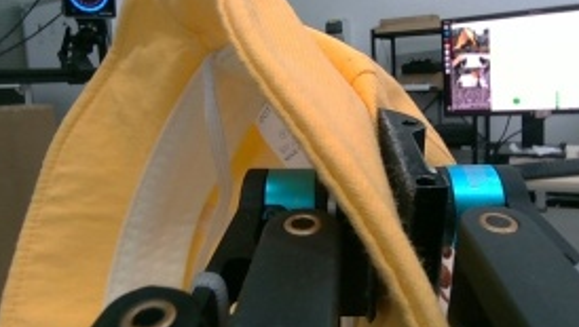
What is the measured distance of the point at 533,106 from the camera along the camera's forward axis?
1.561 m

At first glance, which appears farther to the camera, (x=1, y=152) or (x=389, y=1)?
(x=389, y=1)

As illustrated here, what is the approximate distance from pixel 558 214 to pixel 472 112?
487 millimetres

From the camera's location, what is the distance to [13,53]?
246.5 centimetres

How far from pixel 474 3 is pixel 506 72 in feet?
5.480

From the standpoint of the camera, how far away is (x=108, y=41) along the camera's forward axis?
132.0 centimetres

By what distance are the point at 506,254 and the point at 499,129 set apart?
129.69 inches

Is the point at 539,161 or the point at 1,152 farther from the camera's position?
the point at 1,152

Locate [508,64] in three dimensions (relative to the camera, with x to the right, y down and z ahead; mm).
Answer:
(789, -358, 1579)

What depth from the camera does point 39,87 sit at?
2146 millimetres

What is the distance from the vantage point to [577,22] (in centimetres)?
144.0

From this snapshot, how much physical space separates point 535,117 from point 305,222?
5.769ft

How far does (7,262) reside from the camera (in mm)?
1789

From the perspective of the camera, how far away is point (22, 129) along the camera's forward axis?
5.899 feet

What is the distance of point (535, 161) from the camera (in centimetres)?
145.2

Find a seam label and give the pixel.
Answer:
(271, 127)

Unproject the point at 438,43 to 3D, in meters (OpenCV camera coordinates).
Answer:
(1.093, -0.883, 3.243)

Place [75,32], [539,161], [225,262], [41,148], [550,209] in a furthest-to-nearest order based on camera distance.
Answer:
[41,148], [550,209], [539,161], [75,32], [225,262]
